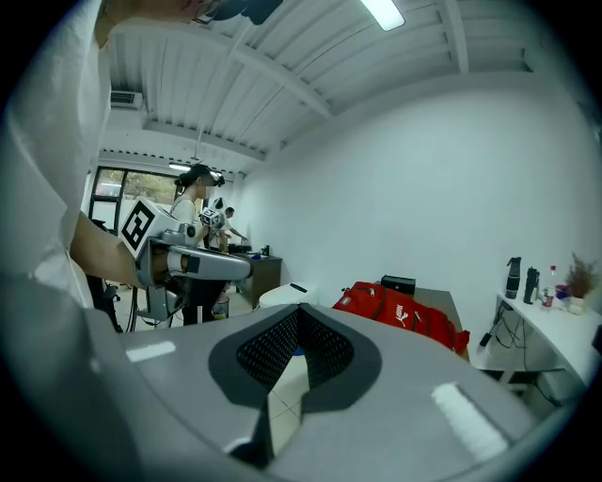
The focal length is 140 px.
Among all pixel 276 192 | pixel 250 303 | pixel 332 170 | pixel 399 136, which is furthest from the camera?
pixel 276 192

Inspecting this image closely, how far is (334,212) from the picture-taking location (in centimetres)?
154.0

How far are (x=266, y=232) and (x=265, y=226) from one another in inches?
5.24

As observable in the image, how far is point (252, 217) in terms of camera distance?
10.327 ft

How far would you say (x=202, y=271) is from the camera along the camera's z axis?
0.154 meters

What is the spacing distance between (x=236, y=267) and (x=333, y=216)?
4.834ft

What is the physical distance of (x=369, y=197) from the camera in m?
1.251

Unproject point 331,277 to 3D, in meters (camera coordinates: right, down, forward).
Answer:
(0.329, 0.431, 1.524)

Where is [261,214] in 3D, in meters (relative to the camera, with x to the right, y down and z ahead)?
(-0.809, -0.491, 2.802)

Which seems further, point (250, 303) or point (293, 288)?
point (250, 303)

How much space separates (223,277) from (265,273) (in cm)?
201.0

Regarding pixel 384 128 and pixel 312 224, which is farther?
pixel 312 224

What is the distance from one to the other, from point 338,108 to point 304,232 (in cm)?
174.0

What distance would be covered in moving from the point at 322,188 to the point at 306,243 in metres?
0.721

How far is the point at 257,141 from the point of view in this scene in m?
2.478

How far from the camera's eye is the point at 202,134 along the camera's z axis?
2.020m

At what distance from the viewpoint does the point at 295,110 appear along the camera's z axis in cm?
167.5

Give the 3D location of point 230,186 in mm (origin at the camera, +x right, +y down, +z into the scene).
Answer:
(-2269, -1647, 4131)

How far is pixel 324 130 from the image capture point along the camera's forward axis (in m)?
1.683

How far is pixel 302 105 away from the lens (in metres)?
1.580

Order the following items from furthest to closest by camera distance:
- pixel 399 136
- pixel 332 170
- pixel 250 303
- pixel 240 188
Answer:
1. pixel 240 188
2. pixel 250 303
3. pixel 332 170
4. pixel 399 136

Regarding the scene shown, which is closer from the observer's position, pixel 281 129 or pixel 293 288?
pixel 293 288

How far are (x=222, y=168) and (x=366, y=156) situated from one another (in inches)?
157.49
